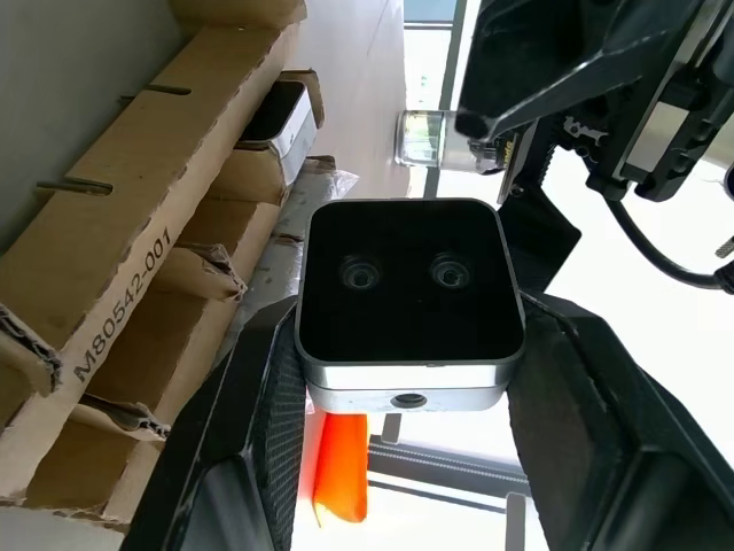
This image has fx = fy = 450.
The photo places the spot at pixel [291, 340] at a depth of 83 millimeters.
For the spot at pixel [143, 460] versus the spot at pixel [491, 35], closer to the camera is the spot at pixel [491, 35].
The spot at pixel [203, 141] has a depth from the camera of 135 millimeters.
